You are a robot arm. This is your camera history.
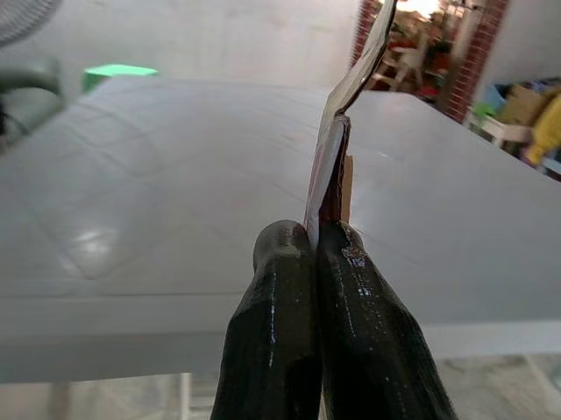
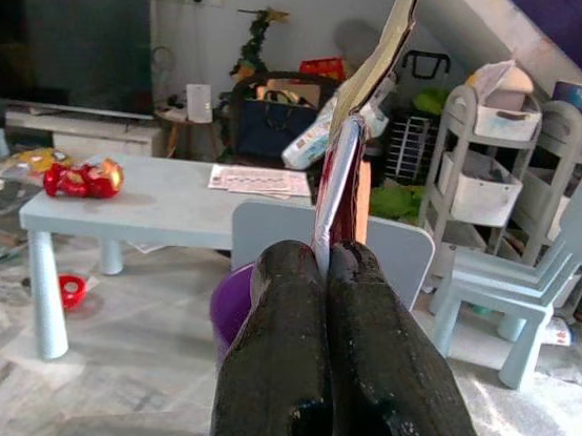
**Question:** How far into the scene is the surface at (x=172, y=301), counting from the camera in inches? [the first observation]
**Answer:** 9.8

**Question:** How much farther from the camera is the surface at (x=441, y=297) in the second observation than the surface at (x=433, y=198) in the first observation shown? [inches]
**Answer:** 41.5

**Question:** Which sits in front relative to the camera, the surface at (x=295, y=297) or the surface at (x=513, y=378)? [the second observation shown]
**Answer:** surface at (x=295, y=297)

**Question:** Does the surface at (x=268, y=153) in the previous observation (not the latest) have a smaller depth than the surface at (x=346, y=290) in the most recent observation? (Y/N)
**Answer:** N.

